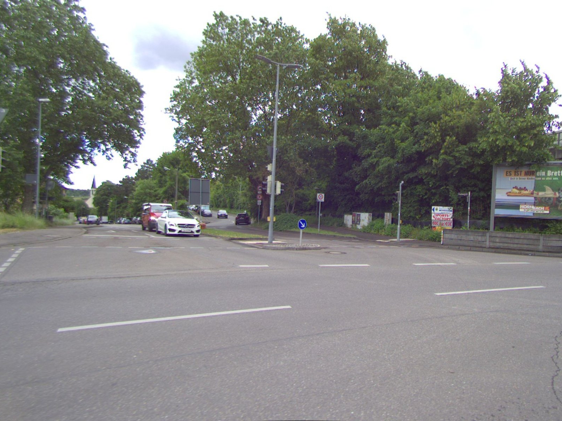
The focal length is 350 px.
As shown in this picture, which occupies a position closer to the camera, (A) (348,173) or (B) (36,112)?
(B) (36,112)

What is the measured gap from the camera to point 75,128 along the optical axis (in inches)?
1128

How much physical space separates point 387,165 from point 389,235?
4709mm

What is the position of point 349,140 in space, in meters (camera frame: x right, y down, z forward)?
(6.32, -6.16, 31.34)

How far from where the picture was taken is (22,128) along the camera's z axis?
2744cm

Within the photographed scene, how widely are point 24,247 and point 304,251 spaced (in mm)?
8400

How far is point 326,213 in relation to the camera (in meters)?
37.7

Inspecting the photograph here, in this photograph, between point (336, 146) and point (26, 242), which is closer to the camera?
point (26, 242)

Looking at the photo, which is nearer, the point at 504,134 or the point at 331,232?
the point at 504,134

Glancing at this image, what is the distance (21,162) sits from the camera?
26238 millimetres

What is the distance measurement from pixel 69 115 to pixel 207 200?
1179cm

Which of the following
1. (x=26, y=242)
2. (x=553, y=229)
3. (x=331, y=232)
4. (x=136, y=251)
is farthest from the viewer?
(x=331, y=232)

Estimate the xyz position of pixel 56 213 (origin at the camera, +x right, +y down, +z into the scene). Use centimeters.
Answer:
(-3093, 38, 4995)

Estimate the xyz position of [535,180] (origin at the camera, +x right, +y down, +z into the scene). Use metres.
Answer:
(13.48, -1.53, 17.48)

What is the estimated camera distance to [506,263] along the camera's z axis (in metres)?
10.3

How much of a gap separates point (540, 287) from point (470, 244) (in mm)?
9873

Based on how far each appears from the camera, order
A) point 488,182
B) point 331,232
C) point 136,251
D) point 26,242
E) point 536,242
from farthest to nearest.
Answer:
1. point 331,232
2. point 488,182
3. point 536,242
4. point 26,242
5. point 136,251

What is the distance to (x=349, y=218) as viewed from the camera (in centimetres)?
3079

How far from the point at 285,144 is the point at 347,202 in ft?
26.7

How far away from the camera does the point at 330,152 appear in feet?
113

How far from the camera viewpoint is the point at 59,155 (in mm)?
30013

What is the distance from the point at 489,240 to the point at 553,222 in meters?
4.73

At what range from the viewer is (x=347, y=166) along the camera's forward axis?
113 ft
